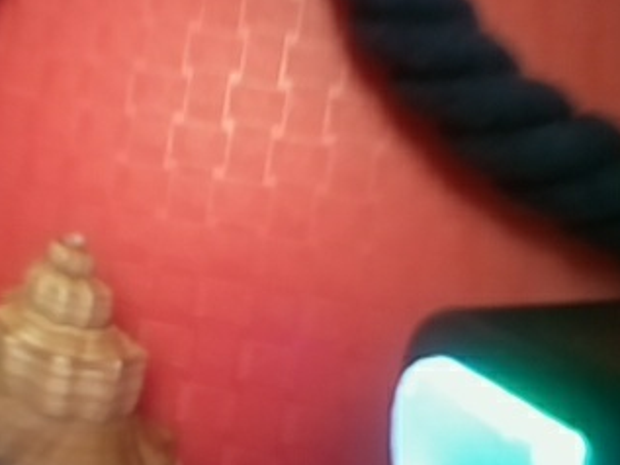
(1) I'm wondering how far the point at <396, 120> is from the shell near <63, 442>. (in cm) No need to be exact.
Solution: 7 cm
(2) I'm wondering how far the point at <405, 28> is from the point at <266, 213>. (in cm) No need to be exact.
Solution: 4 cm
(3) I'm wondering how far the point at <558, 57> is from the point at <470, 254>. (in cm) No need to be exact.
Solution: 4 cm
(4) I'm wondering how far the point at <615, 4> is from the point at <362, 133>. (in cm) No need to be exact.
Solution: 5 cm
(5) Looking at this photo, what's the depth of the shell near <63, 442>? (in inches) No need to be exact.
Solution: 3 in
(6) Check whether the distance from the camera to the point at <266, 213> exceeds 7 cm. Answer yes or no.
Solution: Yes
